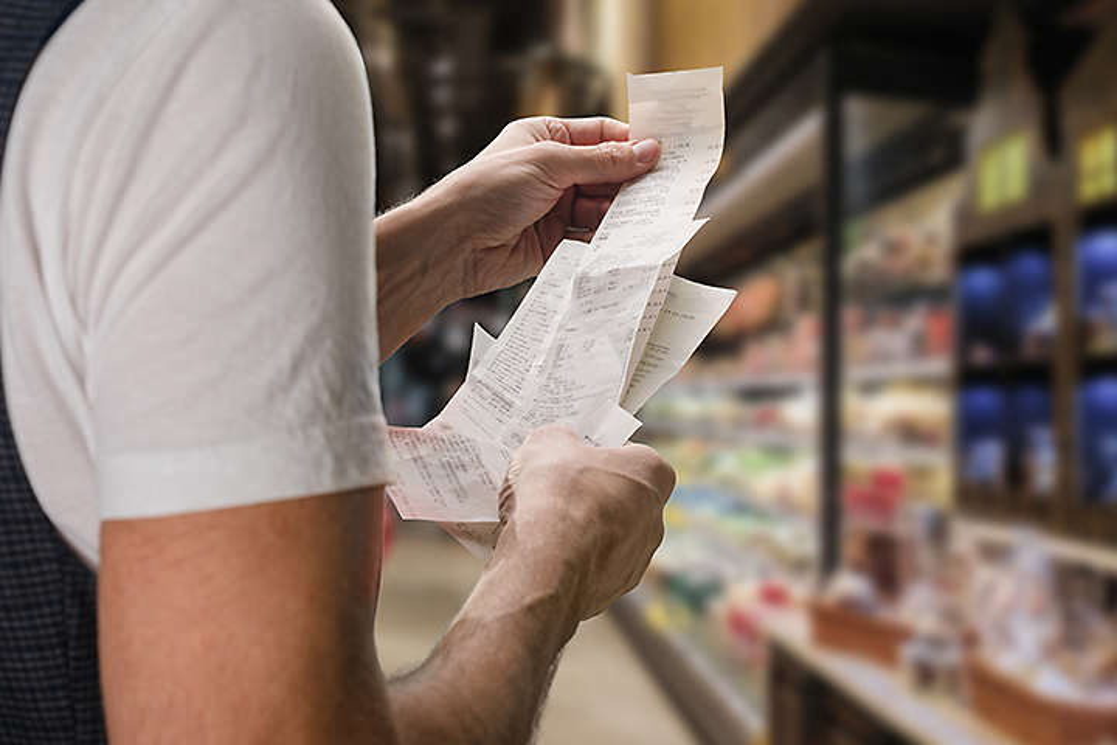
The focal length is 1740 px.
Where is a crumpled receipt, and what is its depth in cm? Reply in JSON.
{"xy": [584, 325], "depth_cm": 94.2}
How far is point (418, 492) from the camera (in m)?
0.947
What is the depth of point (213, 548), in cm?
77.0
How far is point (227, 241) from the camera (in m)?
0.771
